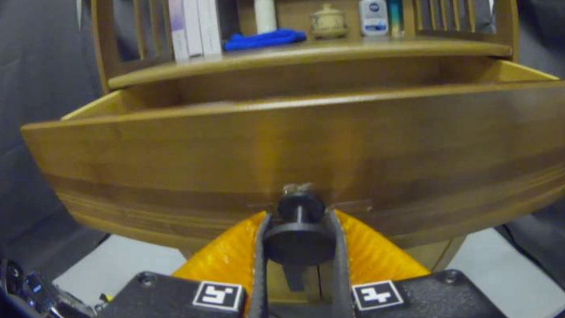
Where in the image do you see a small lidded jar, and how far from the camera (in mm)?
[329,21], 426 mm

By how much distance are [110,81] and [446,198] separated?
1.263ft

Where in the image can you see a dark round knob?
(298, 230)

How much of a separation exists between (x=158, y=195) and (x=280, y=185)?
8.8 cm

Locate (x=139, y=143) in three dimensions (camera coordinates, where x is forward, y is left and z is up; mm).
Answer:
(144, 90, 7)

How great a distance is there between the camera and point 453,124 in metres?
0.119

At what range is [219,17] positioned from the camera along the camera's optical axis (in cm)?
39.2

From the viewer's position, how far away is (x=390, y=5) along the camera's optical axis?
42.9 cm

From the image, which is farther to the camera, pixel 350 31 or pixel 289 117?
pixel 350 31

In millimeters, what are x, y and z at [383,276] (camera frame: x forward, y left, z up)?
(82, -36, -53)

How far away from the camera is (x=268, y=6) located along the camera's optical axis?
1.467 ft

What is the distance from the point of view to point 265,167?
14.4 centimetres

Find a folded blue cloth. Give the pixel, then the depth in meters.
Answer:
(264,40), 0.403 meters

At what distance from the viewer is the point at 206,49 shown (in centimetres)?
41.2

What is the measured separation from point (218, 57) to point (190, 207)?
0.243 m

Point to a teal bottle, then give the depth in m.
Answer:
[394, 9], 0.432 m

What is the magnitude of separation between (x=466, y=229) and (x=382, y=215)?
84 millimetres

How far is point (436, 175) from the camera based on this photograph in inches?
5.42

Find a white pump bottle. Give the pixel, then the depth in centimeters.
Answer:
(264, 4), 44.3 centimeters

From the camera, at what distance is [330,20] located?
0.425m

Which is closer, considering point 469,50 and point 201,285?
point 201,285

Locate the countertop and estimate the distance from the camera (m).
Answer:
[298, 55], 0.231 m

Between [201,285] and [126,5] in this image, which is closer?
[201,285]
